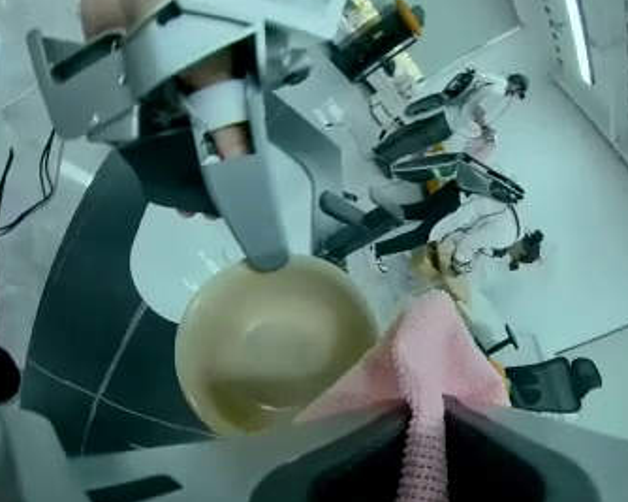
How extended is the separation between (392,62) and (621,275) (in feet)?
13.245

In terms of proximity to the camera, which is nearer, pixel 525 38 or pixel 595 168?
pixel 595 168

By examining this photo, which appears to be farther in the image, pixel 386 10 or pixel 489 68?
pixel 489 68

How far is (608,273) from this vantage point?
1914 millimetres

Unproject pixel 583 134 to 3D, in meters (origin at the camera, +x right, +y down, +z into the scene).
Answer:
(3.379, -1.672, 2.440)

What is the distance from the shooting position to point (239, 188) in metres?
0.143

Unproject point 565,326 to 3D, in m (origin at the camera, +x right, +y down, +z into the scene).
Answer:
(2.600, 0.848, 2.161)

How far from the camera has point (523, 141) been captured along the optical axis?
10.228 feet

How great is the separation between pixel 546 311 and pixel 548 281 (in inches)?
14.17

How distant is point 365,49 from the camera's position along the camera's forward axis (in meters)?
3.192

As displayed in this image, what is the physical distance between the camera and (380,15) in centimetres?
288.1

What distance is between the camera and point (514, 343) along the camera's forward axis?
1618 millimetres

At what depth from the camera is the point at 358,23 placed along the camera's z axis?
329.1 centimetres

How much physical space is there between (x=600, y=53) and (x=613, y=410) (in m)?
4.074

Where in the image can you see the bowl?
(269, 343)

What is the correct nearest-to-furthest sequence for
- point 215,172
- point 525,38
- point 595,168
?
point 215,172 → point 595,168 → point 525,38

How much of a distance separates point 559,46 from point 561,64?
0.360 metres

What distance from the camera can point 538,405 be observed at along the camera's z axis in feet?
4.206
